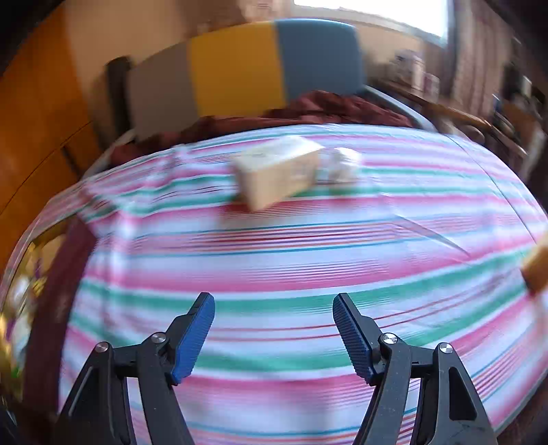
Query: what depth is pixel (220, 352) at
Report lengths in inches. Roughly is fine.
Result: About 5 inches
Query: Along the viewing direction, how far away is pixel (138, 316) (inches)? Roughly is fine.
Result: About 6 inches
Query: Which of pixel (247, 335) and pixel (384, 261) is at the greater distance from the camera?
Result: Pixel (384, 261)
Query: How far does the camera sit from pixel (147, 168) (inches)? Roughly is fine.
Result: About 14 inches
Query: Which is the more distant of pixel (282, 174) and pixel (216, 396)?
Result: Pixel (282, 174)
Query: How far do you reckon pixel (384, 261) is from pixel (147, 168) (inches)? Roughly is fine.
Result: About 17 inches
